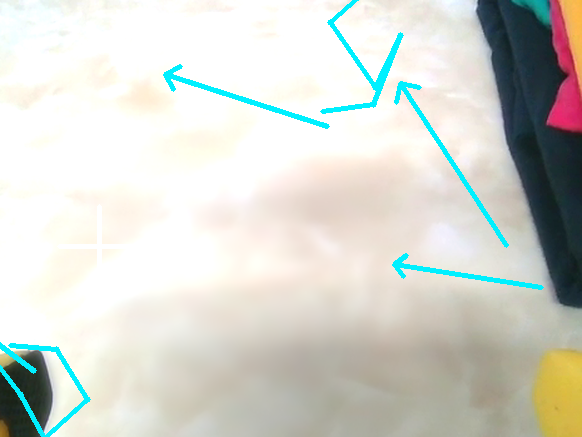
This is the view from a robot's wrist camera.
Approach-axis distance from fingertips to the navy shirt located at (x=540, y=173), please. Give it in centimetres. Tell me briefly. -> 12.3cm forward.
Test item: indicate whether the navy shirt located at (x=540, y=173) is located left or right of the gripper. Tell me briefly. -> Hmm, right.
